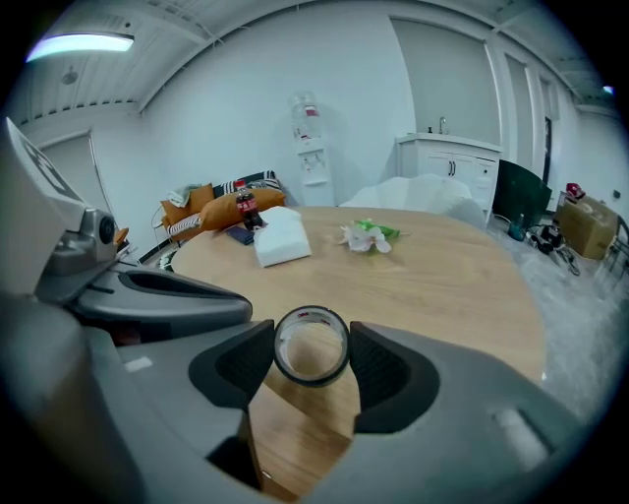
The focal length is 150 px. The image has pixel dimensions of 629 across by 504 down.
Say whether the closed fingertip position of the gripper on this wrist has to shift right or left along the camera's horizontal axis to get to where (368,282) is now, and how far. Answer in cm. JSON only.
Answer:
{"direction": "right", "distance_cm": 8.6}

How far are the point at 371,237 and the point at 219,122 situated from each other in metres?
2.268

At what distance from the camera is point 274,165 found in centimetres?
157.8

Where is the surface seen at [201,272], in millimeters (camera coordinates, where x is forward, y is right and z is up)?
(300, -257, -54)

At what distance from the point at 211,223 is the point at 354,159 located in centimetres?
149.6

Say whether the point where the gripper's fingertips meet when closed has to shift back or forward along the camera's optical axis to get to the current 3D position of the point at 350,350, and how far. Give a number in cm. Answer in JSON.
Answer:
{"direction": "back", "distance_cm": 2.4}

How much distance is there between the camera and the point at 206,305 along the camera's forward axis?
0.074 meters

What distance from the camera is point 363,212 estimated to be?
0.429 meters

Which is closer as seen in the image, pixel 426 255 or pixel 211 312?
pixel 211 312

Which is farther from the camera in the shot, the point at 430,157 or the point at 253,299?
the point at 430,157

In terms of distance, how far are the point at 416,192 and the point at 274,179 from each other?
136.1 centimetres

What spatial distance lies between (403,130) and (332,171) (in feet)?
2.873

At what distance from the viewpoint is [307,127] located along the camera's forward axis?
1.117 m

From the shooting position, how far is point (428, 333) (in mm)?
119

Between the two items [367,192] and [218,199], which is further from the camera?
[367,192]

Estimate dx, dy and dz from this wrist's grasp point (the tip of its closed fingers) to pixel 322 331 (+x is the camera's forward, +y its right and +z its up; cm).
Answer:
(4.5, 1.9, -3.8)

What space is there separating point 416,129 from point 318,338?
1.939 m

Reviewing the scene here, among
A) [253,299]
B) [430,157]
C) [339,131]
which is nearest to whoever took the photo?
[253,299]

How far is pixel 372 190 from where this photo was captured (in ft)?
3.382

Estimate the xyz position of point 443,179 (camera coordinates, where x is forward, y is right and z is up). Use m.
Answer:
(0.702, 0.829, 0.436)

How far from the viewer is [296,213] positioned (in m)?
0.296

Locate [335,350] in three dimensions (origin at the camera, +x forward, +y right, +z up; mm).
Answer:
(130, 24, -102)

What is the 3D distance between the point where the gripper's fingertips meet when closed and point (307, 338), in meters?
0.060

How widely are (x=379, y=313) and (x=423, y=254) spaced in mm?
147

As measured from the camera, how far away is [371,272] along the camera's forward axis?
0.215 metres

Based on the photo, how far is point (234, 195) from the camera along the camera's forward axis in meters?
0.524

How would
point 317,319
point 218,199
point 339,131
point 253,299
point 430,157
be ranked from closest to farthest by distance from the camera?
point 317,319 < point 253,299 < point 218,199 < point 430,157 < point 339,131
